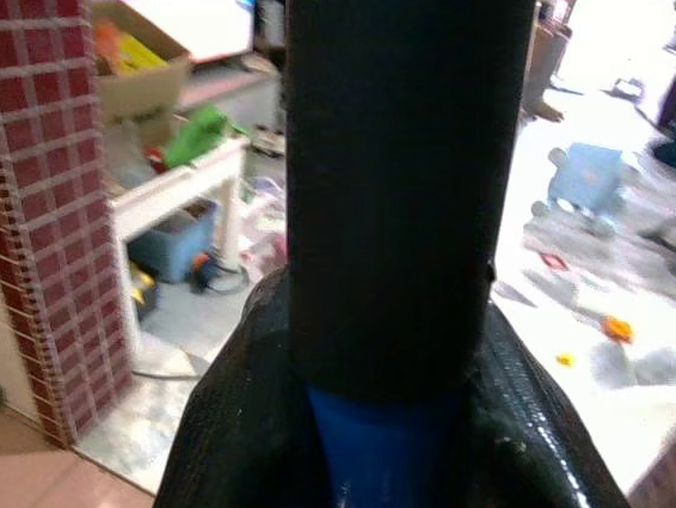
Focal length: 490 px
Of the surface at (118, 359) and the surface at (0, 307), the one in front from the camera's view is the surface at (0, 307).
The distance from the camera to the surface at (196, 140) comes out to 114.3 cm.
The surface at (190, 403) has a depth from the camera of 6.5 cm.
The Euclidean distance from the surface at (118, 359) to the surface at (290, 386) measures 95.6 cm.
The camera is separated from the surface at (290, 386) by 5.9 cm.
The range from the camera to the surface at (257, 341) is 6.4 cm.
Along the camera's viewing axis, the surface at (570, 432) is 5.9 cm out.
